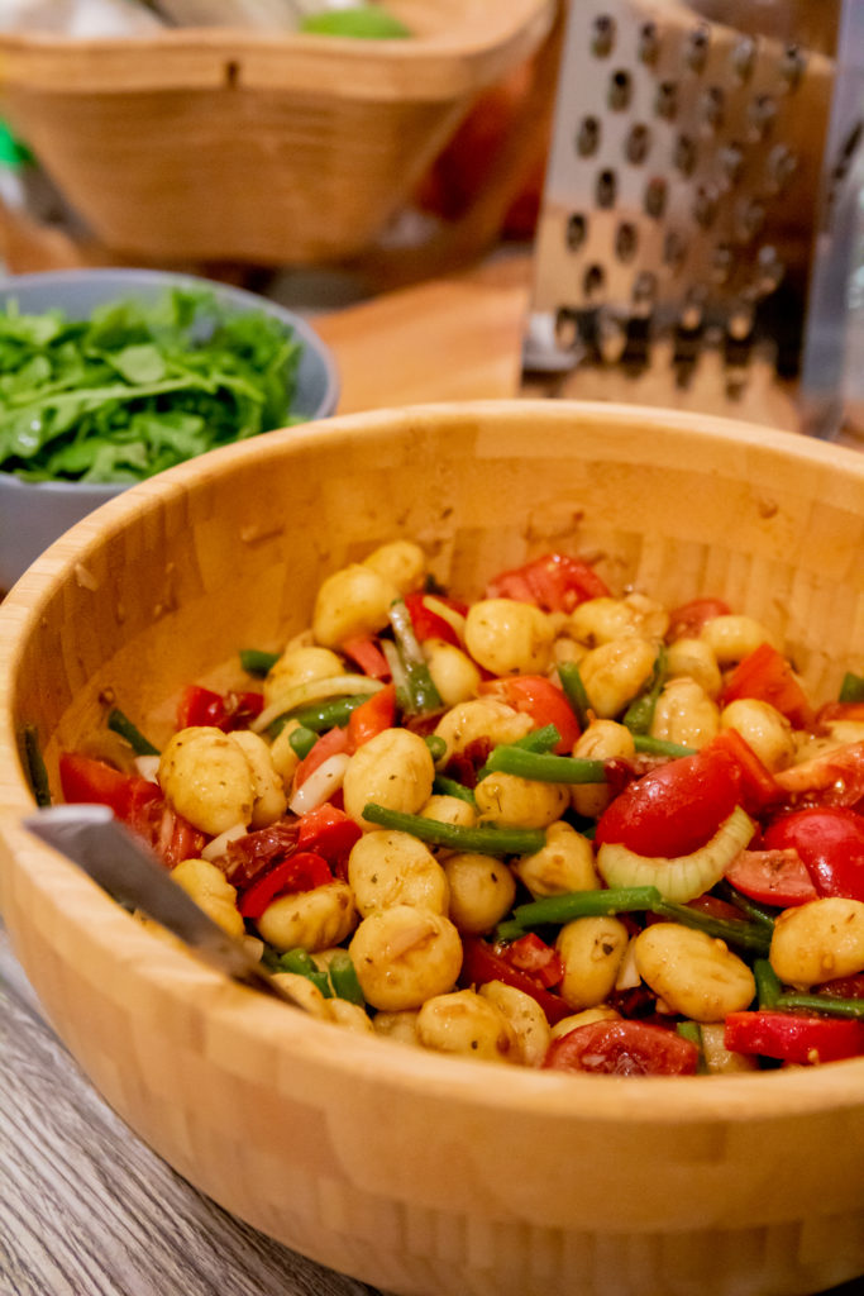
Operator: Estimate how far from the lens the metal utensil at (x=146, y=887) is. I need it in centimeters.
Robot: 31.7 centimeters
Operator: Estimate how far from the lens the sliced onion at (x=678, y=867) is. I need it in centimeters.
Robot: 41.0 centimeters
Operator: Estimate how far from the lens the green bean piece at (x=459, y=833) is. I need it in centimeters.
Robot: 41.6 centimeters
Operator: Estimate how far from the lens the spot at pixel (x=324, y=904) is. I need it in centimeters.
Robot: 40.3 centimeters
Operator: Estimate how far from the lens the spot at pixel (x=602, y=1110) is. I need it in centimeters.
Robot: 29.5 centimeters
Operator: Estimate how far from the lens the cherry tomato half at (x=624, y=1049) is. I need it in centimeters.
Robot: 38.1 centimeters
